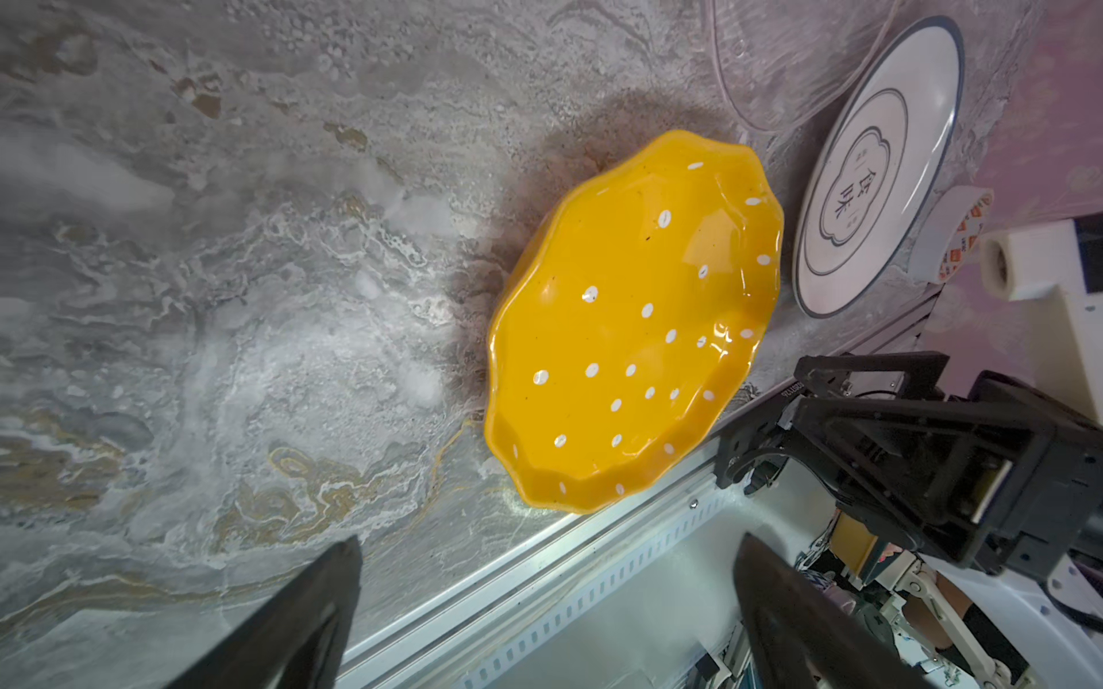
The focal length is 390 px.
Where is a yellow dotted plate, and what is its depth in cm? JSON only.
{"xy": [641, 297], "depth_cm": 20.5}
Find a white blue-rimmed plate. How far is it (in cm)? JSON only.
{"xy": [882, 154], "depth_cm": 27.9}
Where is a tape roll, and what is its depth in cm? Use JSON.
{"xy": [955, 221], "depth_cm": 36.9}
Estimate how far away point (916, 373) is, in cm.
24.5
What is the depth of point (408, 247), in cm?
14.2
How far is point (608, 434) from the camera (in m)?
0.238
